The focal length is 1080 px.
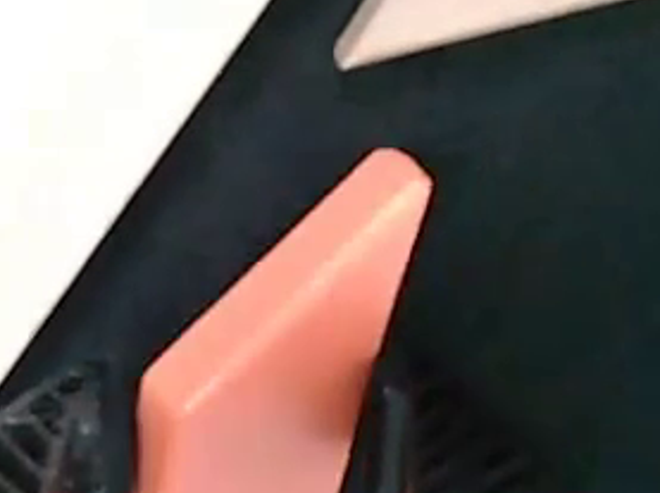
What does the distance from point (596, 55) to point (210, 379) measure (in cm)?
5.1

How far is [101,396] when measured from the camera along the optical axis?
0.375ft

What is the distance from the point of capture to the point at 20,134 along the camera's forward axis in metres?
0.106

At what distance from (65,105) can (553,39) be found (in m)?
0.049

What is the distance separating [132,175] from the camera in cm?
10.5

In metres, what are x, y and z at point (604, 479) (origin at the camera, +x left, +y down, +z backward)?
(-0.033, 0.028, -0.136)

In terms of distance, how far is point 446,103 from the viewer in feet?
0.369

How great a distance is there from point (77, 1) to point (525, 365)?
0.065m

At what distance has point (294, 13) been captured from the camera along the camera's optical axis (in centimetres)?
10.7

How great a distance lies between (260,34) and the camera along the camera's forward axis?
0.352ft

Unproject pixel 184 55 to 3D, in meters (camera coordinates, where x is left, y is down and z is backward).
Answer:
(0.013, -0.018, -0.100)

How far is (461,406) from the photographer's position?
0.116 meters

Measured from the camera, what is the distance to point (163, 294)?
11.9cm

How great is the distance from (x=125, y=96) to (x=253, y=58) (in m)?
0.014

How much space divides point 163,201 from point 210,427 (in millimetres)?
24

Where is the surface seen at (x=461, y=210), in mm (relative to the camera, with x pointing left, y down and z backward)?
(-14, -4, -118)

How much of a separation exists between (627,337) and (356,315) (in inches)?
1.27

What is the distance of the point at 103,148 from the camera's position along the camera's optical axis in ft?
0.339

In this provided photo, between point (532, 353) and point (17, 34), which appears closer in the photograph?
point (17, 34)

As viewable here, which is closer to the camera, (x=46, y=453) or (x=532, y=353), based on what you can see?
(x=46, y=453)
